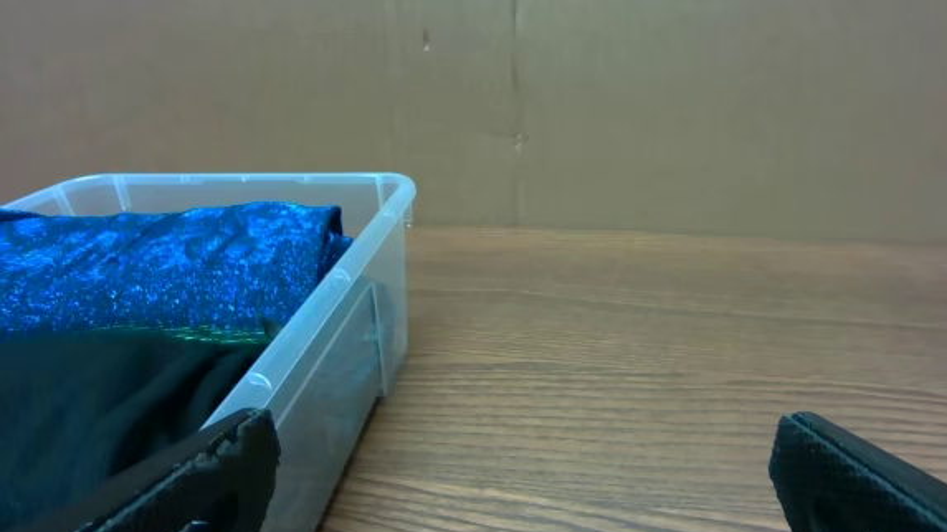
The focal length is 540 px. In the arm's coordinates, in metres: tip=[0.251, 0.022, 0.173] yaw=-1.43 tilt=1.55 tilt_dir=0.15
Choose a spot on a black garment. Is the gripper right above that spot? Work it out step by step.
Black garment: pixel (108, 392)
Where the gripper would land: below the image
Gap right in the image ≈ -0.154 m
Gap up in the image ≈ 0.078 m
Image right, in the arm's axes = (cos(yaw), sin(yaw)) = (cos(-1.43), sin(-1.43)) = (0.140, -0.990)
Image up, in the arm's axes = (-sin(yaw), cos(yaw)) = (0.990, 0.140)
Move = gap right * image right + gap up * image up = -0.154 * (0.140, -0.990) + 0.078 * (0.990, 0.140) = (0.056, 0.163) m
Target = tip + move = (0.251, 0.022) + (0.056, 0.163) = (0.307, 0.185) m
Distance to move = sqrt(0.056^2 + 0.163^2) = 0.172 m
Lined up (within 0.02 m)? 0.172 >= 0.02, so no
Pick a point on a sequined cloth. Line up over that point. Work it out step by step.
Sequined cloth: pixel (207, 270)
Where the gripper would land: below the image
Gap right in the image ≈ -0.188 m
Gap up in the image ≈ 0.199 m
Image right, in the arm's axes = (cos(yaw), sin(yaw)) = (cos(-1.43), sin(-1.43)) = (0.140, -0.990)
Image up, in the arm's axes = (-sin(yaw), cos(yaw)) = (0.990, 0.140)
Move = gap right * image right + gap up * image up = -0.188 * (0.140, -0.990) + 0.199 * (0.990, 0.140) = (0.171, 0.214) m
Target = tip + move = (0.251, 0.022) + (0.171, 0.214) = (0.422, 0.236) m
Distance to move = sqrt(0.171^2 + 0.214^2) = 0.274 m
Lined up already (within 0.02 m)? 0.274 >= 0.02, so no
